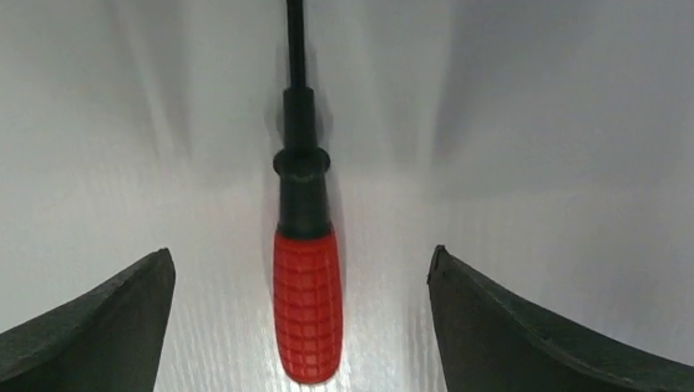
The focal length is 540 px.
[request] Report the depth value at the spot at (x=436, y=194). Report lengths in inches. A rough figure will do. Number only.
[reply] 7
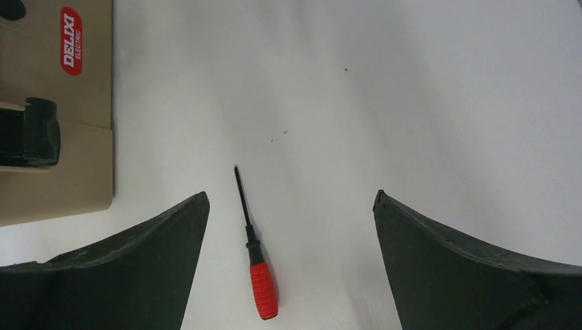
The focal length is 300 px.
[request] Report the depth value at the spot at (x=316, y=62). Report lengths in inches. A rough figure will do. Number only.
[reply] 12
